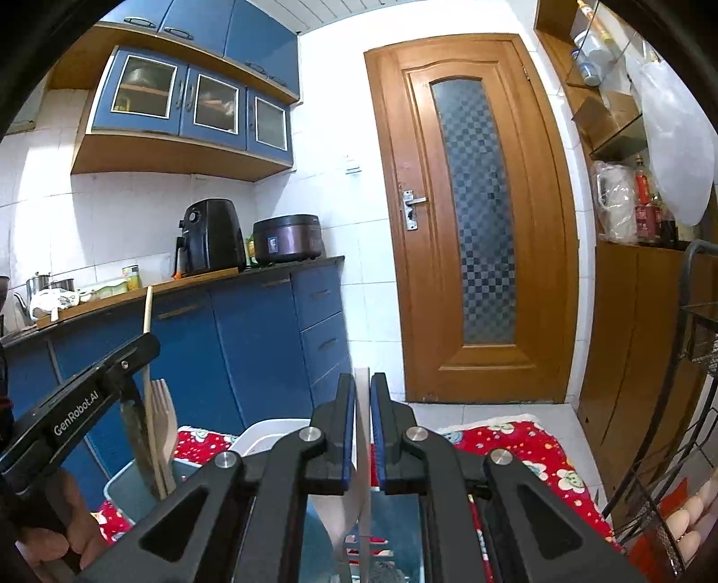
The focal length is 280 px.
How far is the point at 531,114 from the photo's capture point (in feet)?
2.709

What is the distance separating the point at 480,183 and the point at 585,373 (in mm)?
972

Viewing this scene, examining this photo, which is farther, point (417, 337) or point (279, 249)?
point (417, 337)

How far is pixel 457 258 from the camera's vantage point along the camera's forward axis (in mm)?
1142

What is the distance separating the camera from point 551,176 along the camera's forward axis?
88.1cm

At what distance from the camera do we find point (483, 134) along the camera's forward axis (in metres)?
0.952

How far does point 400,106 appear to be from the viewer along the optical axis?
1.036m

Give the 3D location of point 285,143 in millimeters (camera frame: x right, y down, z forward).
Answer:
(-399, -907, 1245)

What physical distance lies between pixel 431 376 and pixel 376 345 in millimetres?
327

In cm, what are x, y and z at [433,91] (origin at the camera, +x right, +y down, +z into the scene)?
(34.9, -104.5, 96.3)

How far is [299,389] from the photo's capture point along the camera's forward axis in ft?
3.460

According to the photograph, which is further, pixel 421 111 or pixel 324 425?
pixel 421 111

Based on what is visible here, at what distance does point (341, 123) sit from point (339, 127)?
1.00 inches

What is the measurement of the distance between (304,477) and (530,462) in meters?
0.296

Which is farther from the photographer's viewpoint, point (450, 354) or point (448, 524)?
point (450, 354)

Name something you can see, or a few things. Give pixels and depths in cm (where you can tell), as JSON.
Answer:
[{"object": "flat white utensil handle", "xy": [361, 395], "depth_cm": 11.6}, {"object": "slotted wooden spatula", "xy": [163, 417], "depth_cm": 14.1}, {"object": "white basket", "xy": [269, 431], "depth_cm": 26.6}, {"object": "pale utensil bin", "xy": [118, 487]}, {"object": "wooden door", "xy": [476, 224], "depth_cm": 107.9}, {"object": "red flowered cloth", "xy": [530, 449], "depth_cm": 25.4}]

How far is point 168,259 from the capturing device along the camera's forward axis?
38.09 inches

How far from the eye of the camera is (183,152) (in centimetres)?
79.0
